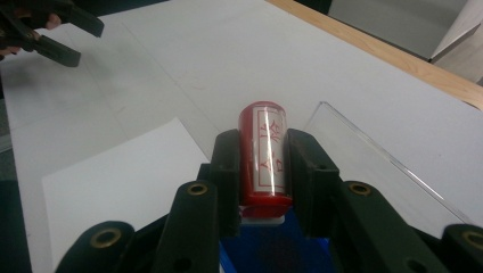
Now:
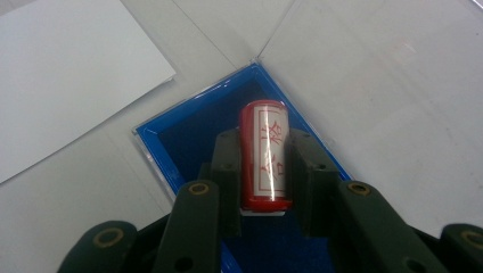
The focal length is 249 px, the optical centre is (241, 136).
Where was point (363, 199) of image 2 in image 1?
on the gripper
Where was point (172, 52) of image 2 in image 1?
hidden
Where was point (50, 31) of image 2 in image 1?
[147, 153]
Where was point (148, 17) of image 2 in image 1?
[206, 144]
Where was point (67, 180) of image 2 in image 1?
hidden
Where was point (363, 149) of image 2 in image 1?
hidden
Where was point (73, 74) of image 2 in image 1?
[158, 180]
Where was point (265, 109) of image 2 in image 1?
moved
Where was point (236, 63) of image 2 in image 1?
hidden
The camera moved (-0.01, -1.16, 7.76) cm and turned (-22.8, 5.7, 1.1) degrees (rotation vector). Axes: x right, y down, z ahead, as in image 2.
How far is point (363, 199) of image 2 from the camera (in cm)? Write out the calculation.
In image 1: it moves with the camera, so can't triangulate
Depth ≈ 6.6 cm
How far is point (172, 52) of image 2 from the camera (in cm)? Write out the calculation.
In image 1: hidden, so can't triangulate
Depth ≈ 16.8 cm
